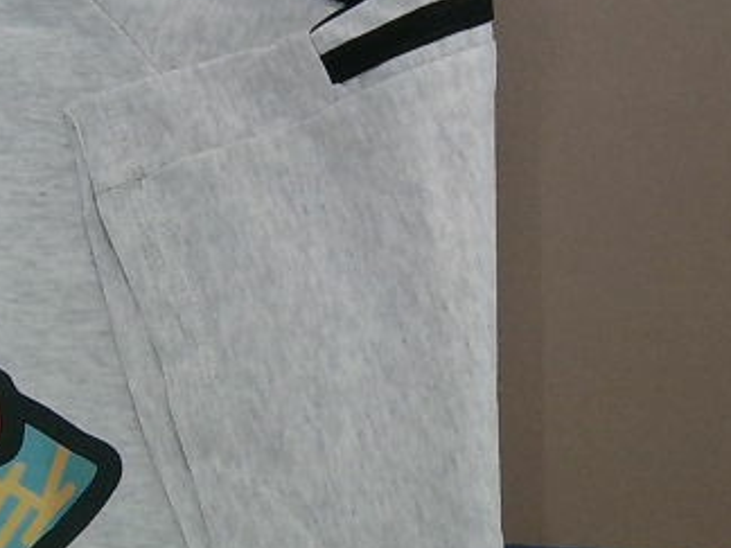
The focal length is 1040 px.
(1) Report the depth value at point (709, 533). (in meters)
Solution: 0.352 m
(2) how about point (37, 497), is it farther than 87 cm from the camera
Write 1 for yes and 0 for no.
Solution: 0
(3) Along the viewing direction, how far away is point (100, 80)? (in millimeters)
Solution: 372 mm
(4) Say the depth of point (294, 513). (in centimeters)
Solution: 35.2 cm
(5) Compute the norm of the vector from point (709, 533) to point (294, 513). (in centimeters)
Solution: 13.7 cm
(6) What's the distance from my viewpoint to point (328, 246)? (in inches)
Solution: 14.2 in
